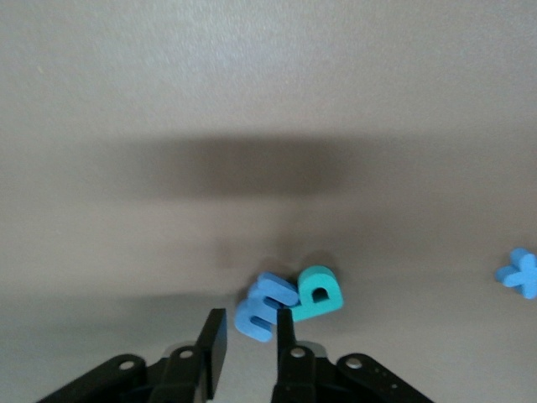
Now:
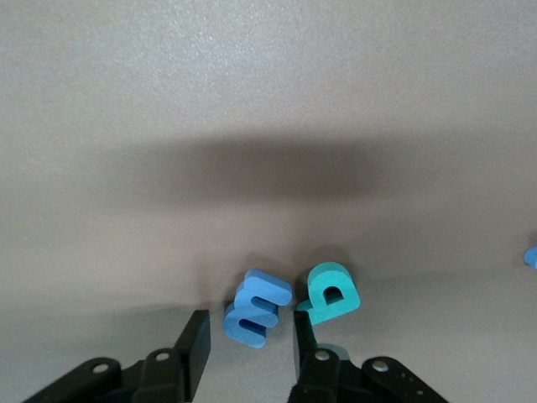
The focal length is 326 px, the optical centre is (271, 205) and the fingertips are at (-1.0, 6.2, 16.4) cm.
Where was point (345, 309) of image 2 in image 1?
[329, 308]
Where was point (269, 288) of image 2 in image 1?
[279, 289]
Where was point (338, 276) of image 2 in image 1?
[325, 278]
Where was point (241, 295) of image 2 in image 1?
[253, 295]
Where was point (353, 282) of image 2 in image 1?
[338, 284]
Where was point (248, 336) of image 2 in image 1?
[258, 331]
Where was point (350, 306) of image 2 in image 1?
[334, 305]
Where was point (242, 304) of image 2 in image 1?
[254, 302]
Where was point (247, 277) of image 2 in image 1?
[261, 278]
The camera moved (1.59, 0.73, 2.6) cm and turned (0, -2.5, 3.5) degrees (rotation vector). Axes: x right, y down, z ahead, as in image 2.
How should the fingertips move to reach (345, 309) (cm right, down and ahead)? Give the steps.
Match in image 1: (329, 308)
Lens distortion: small
Corrected for the turn = (329, 308) rotated by (0, 2.5, -3.5) degrees = (350, 305)
Shift in x = 350 - 345 = 5 px, too small to triangulate
Depth: about 15.1 cm
Right of the camera = (x - centre x) * depth / focal length = (345 - 271) * 15.1 / 326 = 3.4 cm
Down from the camera = (y - centre y) * depth / focal length = (309 - 205) * 15.1 / 326 = 4.8 cm
From the fingertips = (right, down, depth) - fingertips = (3.4, 4.8, 15.1) - (-1.0, 6.2, 16.4) = (4.4, -1.4, -1.3) cm
Between the fingers? maybe
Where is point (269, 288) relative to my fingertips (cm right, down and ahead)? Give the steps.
Match in image 1: (279, 289)
Lens distortion: small
Corrected for the turn = (279, 289) rotated by (0, 2.5, -3.5) degrees = (298, 288)
Shift in x = 298 - 269 = 29 px
Pixels from centre = 298 - 271 = 27 px
Depth = (focal length * move right - pixels from centre * move ahead) / shift = (326 * 1.59 - 27 * 2.6) / 29 = (518.34 - 70.2) / 29 = 448.14 / 29 = 15.5 cm
Right of the camera = (x - centre x) * depth / focal length = (269 - 271) * 15.5 / 326 = -0.1 cm
Down from the camera = (y - centre y) * depth / focal length = (288 - 205) * 15.5 / 326 = 3.9 cm
From the fingertips = (right, down, depth) - fingertips = (-0.1, 3.9, 15.5) - (-1.0, 6.2, 16.4) = (0.9, -2.3, -0.9) cm
Between the fingers? no
